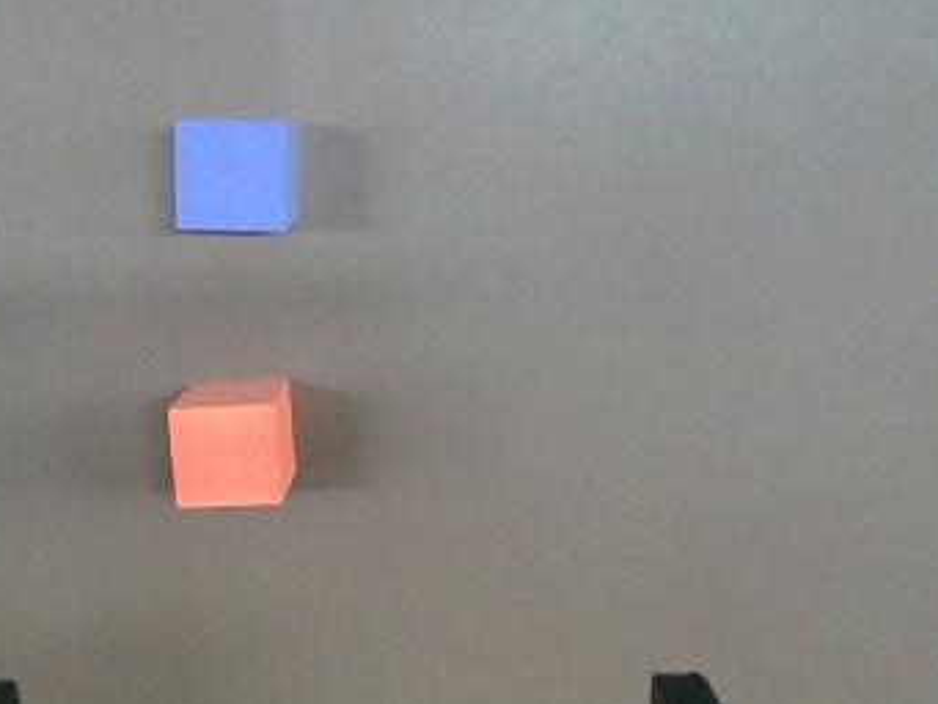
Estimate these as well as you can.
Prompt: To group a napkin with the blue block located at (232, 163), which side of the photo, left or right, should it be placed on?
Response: Left

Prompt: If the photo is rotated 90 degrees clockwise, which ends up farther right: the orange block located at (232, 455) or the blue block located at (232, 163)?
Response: The blue block

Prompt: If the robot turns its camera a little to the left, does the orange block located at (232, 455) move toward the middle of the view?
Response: Yes

